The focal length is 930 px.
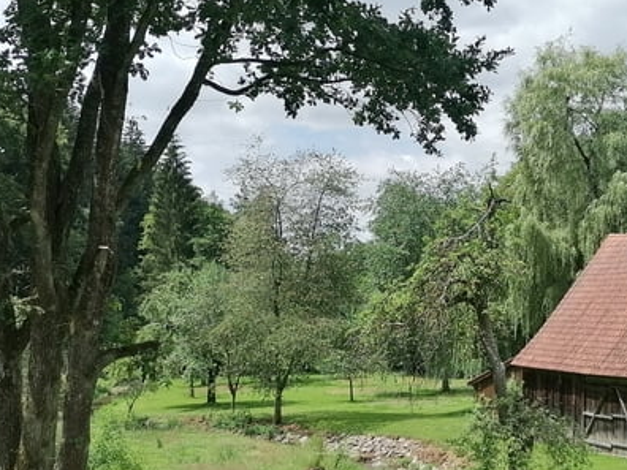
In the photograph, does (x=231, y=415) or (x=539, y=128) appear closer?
(x=539, y=128)

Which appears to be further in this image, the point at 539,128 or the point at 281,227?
the point at 281,227

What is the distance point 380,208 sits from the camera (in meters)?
78.4

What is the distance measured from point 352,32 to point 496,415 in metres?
8.25

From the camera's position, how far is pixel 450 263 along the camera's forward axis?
662 inches

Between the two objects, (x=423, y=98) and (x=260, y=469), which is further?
(x=260, y=469)

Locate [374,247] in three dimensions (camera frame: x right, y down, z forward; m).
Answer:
(4.34, 0.93, 64.65)

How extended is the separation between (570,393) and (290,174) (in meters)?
20.8

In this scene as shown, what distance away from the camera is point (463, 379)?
4916 cm

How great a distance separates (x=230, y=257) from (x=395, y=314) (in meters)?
26.1

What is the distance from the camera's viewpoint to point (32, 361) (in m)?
11.3

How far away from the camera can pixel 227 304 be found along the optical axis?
4001 centimetres

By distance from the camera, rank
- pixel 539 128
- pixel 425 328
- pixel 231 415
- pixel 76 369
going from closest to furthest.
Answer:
pixel 76 369, pixel 425 328, pixel 539 128, pixel 231 415

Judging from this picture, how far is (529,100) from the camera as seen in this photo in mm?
35377

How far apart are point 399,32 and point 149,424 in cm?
3315

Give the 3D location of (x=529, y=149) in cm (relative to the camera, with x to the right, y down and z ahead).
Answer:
(840, -330, 3550)

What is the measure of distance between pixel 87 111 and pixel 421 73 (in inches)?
161

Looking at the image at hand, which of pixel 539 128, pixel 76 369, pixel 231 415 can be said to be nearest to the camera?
pixel 76 369

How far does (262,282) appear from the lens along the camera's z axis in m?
40.8

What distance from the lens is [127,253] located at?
8164cm

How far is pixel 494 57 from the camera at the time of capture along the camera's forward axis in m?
11.2

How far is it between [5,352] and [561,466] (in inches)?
380

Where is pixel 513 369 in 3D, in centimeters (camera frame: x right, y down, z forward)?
(696, 467, 3136)
